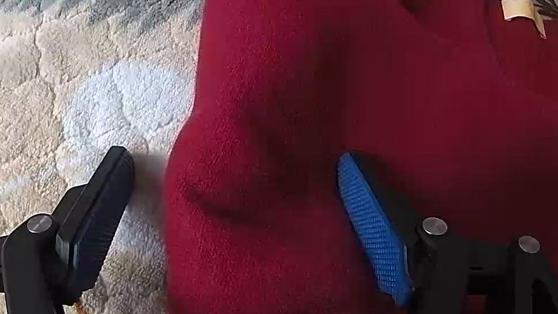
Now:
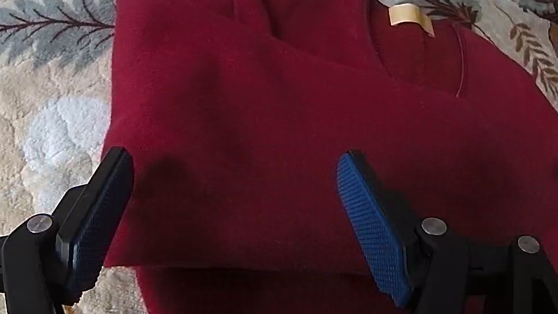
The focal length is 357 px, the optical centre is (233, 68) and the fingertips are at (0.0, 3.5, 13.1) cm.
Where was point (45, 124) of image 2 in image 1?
[95, 93]
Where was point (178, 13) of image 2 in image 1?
out of view
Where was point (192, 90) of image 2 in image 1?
[302, 67]
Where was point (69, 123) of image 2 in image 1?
[126, 95]
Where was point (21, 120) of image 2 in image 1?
[64, 85]
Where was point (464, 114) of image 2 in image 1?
out of view
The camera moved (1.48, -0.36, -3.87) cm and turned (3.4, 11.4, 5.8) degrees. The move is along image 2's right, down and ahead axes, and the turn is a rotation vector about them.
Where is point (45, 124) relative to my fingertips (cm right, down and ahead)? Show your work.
In image 1: (95, 93)
Lens distortion: too large to triangulate
Depth ~ 15.8 cm
Right of the camera ~ -9.3 cm
Down from the camera ~ 2.7 cm
Offset = (right, down, depth) - fingertips = (-9.3, 2.7, 15.8) - (0.0, 3.5, 13.1) = (-9.3, -0.8, 2.7) cm
Is that point where the fingertips would close? no
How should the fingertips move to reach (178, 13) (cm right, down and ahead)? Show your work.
In image 1: out of view, so can't triangulate
Depth ~ 18.6 cm
Right of the camera = (x - centre x) * depth / focal length = (178 - 233) * 18.6 / 357 = -2.9 cm
Down from the camera = (y - centre y) * depth / focal length = (13 - 68) * 18.6 / 357 = -2.9 cm
Offset = (right, down, depth) - fingertips = (-2.9, -2.9, 18.6) - (0.0, 3.5, 13.1) = (-2.9, -6.4, 5.5) cm
Is that point where the fingertips would close? no
